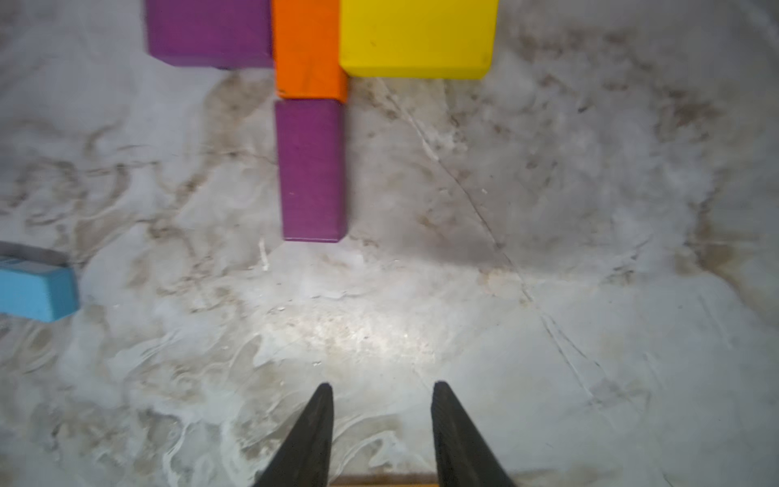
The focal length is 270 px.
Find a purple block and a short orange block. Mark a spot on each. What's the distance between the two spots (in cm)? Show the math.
Purple block: pixel (309, 120), depth: about 11.9 cm
Short orange block: pixel (309, 73), depth: about 11.5 cm
Offset in the image plane: about 1.7 cm
Depth offset = 11.9 - 11.5 = 0.4 cm
Total distance = sqrt(offset in the image plane^2 + depth offset^2) = sqrt(1.7^2 + 0.4^2) = 1.7 cm
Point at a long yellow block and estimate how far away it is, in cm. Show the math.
Location: (401, 37)
Edge pixels: (340, 39), (493, 39)
Size in pixels = 493 - 340 = 153 px
Real size: about 6.0 cm
Distance = focal length * real size / size in pixels = 270 * 6.0 / 153 = 10.6 cm
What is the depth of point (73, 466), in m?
0.212
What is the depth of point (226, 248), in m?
0.153
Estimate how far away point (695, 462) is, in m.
0.143
